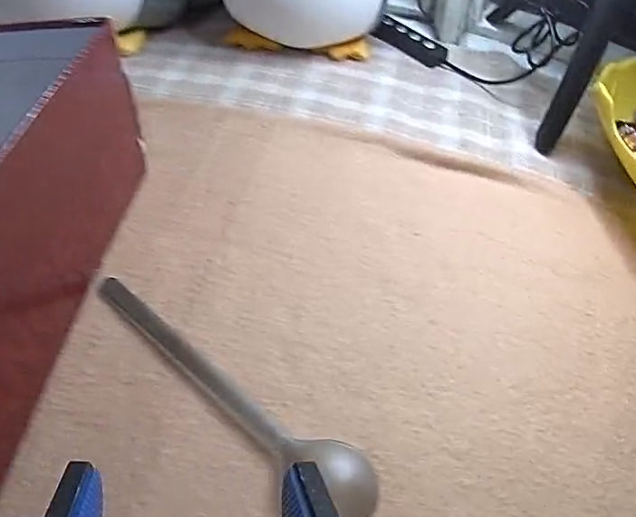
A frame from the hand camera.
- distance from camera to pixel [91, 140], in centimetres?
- Somewhere near 23.3 centimetres.
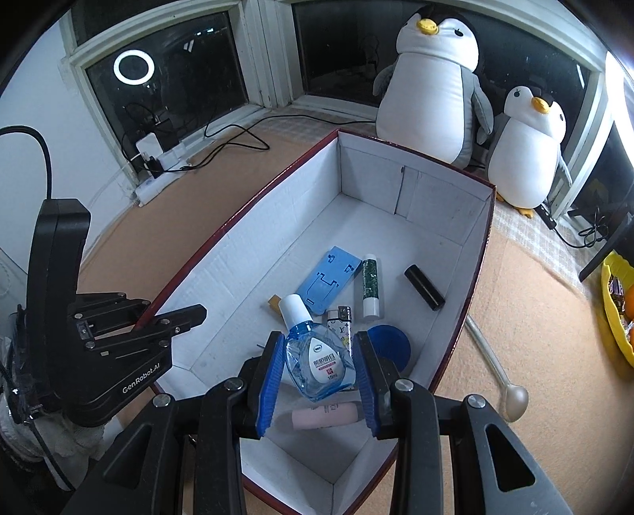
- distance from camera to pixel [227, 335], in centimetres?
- Somewhere near 23.9 centimetres.
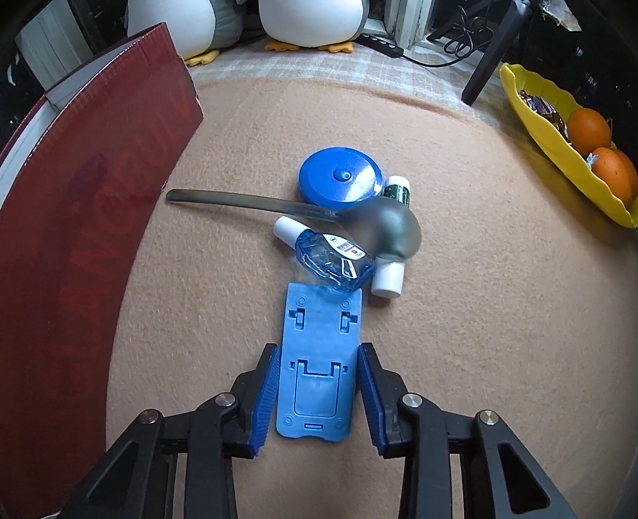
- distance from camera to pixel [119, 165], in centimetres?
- Somewhere near 11.2 centimetres.
